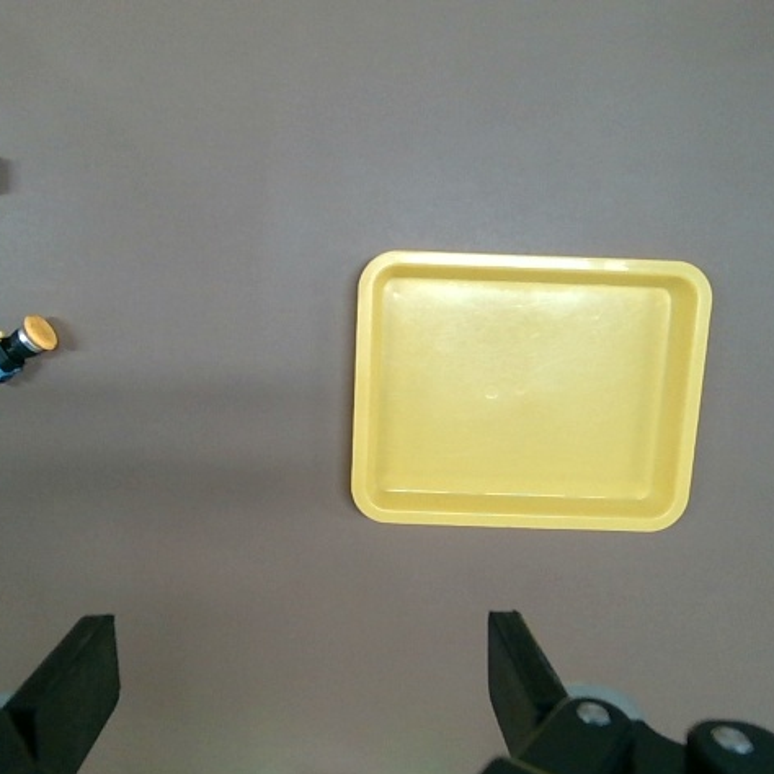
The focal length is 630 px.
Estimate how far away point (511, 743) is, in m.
0.13
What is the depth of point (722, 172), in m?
0.60
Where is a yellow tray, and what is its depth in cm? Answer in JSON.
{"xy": [528, 384], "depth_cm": 63.2}
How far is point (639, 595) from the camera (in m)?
0.66
